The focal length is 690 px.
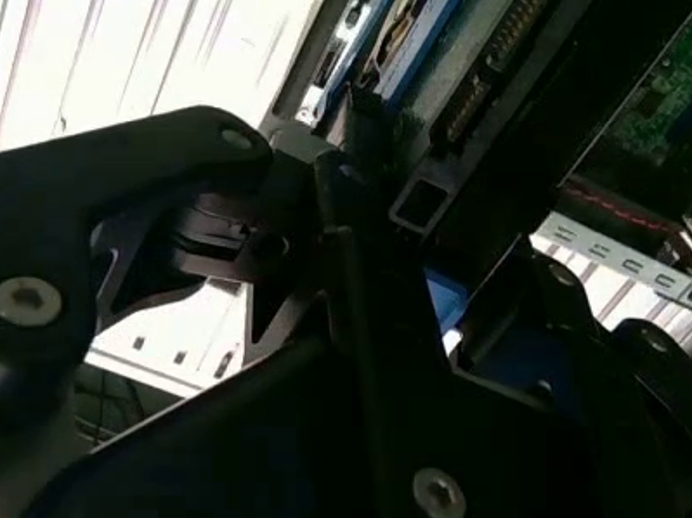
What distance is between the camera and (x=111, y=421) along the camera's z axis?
1903mm

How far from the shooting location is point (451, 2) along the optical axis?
0.134m

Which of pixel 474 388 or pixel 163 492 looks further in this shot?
pixel 474 388

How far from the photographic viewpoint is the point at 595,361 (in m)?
0.096

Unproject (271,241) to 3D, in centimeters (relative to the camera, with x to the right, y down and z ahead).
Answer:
(-1.2, -0.3, 11.4)

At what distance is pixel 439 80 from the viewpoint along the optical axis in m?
0.124

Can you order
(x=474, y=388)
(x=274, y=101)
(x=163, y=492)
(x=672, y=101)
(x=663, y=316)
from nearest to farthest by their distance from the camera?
1. (x=163, y=492)
2. (x=474, y=388)
3. (x=274, y=101)
4. (x=672, y=101)
5. (x=663, y=316)

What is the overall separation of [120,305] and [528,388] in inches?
2.42

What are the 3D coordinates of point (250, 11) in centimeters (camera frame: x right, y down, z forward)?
(-6.7, -17.4, 47.2)

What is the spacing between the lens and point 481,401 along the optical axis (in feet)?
0.279

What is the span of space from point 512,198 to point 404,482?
0.201 feet

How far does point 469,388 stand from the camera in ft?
0.281

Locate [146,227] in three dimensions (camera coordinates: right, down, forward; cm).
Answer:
(-2.7, -0.4, 9.6)

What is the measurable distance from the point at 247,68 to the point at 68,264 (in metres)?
0.446

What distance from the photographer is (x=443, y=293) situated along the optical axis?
124 mm

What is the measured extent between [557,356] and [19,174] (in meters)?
0.076

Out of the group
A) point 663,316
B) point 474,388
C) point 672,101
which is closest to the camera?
point 474,388

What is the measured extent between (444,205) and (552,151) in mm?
20

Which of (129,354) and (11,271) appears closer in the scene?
(11,271)

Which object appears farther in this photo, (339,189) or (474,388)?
(339,189)

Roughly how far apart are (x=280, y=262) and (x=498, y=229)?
0.038 meters

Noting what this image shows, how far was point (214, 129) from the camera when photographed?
108 millimetres

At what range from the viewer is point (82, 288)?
74 millimetres
